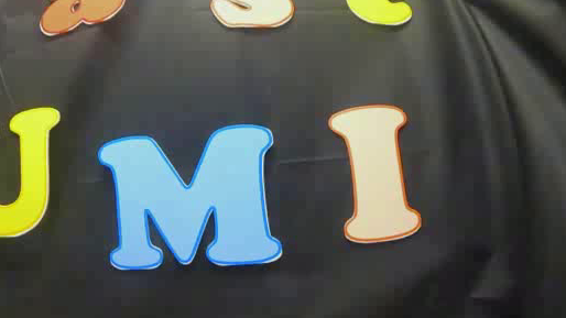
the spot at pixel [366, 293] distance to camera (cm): 67.7
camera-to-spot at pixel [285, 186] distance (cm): 69.8
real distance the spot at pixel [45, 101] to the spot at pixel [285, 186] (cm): 56.9
